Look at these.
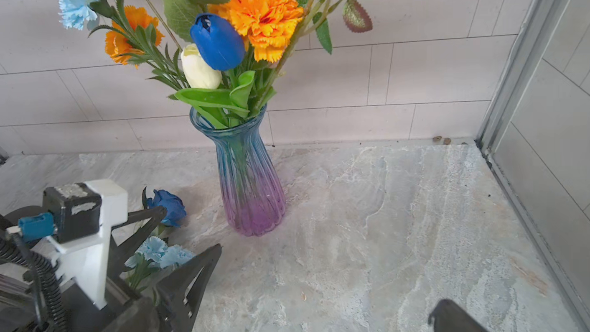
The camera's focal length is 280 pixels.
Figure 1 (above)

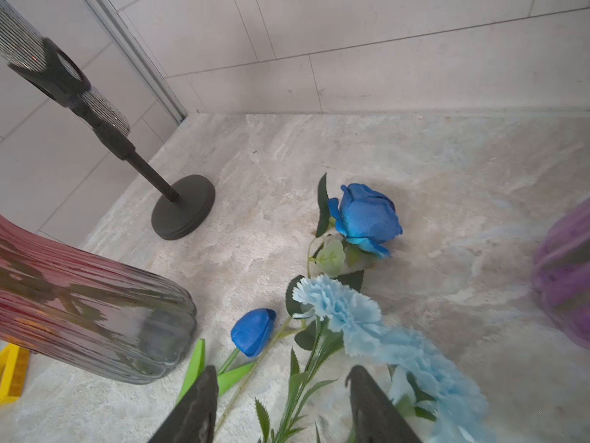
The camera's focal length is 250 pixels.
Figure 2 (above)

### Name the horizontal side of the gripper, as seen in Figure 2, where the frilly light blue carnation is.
right

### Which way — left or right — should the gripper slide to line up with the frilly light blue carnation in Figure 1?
left

